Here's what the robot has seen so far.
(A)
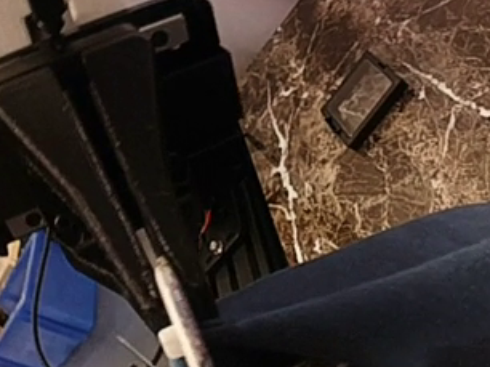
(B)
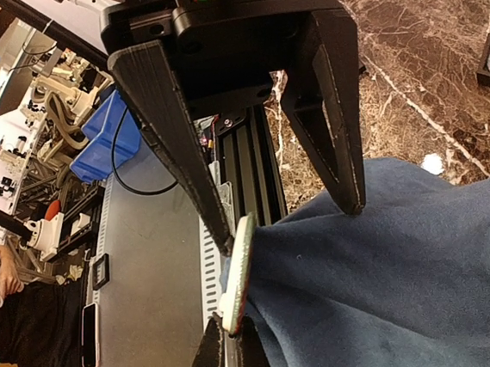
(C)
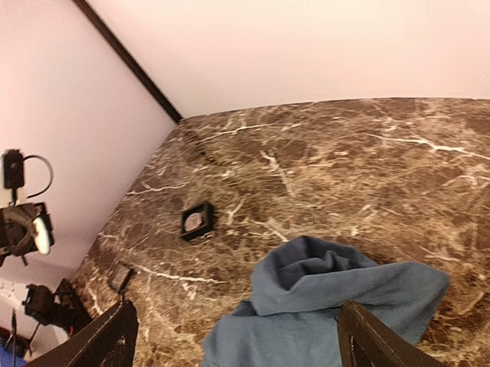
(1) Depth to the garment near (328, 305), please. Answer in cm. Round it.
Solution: 21 cm, roughly.
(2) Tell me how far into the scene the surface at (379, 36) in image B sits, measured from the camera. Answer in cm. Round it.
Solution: Maybe 37 cm.
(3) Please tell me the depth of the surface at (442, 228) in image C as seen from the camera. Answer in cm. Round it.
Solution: The depth is 28 cm.
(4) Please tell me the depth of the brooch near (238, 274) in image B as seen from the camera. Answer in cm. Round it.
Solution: Somewhere near 8 cm.
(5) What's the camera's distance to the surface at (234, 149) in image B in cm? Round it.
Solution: Approximately 48 cm.
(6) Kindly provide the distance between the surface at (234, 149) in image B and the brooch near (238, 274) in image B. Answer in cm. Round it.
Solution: Looks like 40 cm.
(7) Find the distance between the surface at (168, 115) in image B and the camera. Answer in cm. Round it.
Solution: It's 9 cm away.
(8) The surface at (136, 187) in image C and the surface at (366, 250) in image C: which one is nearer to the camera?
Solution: The surface at (366, 250) in image C, I think.
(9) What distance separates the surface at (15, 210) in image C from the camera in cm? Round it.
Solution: Estimated at 25 cm.
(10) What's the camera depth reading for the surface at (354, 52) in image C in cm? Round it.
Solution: Around 45 cm.
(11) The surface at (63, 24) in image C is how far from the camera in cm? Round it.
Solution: Maybe 61 cm.
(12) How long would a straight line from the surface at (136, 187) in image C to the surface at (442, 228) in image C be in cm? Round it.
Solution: Just about 79 cm.
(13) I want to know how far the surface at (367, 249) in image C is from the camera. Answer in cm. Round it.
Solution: Approximately 33 cm.
